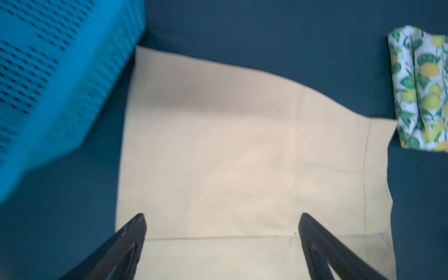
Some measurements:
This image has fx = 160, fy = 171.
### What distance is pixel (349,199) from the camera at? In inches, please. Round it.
10

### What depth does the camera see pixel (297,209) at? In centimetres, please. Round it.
23

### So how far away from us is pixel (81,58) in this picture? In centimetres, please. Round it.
12

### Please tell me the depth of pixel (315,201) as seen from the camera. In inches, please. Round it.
9

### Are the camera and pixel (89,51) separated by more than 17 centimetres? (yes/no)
No

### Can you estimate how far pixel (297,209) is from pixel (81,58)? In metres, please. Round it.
0.29

